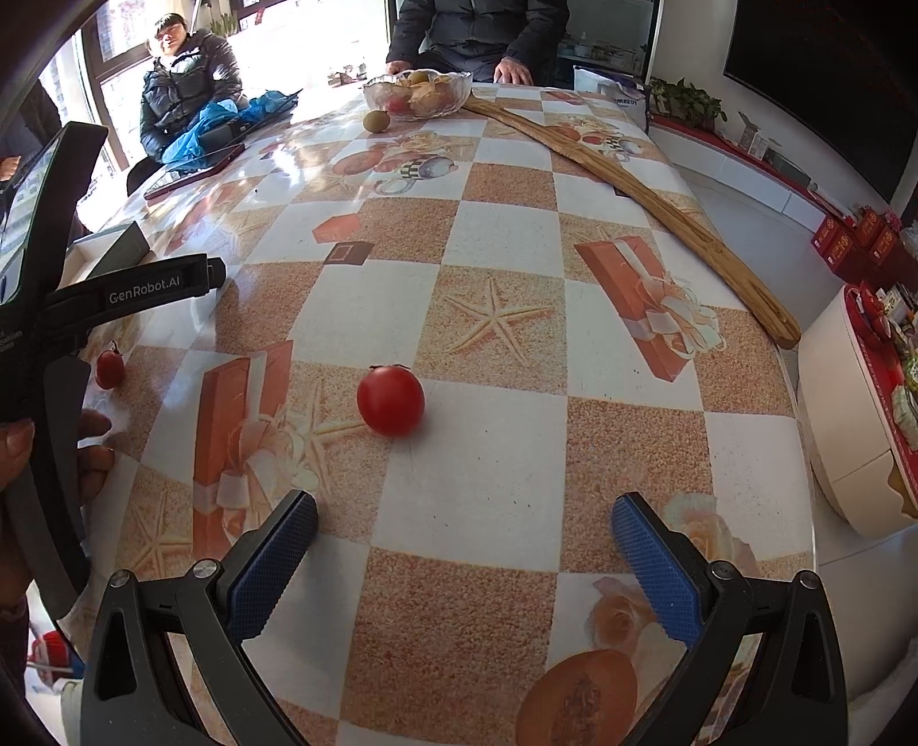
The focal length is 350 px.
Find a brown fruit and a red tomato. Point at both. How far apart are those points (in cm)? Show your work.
Brown fruit: pixel (377, 120), depth ≈ 26.6 cm
Red tomato: pixel (390, 395), depth ≈ 11.2 cm
Offset in the image plane ≈ 27.6 cm
Depth offset = 26.6 − 11.2 = 15.4 cm
Straight-line distance = √(offset in the image plane² + depth offset²) = √(27.6² + 15.4²) = 31.6 cm
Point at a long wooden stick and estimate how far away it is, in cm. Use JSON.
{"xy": [696, 237], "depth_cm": 17.0}
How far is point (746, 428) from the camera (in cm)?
12.0
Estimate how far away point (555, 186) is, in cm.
21.4
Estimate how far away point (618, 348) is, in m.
0.143
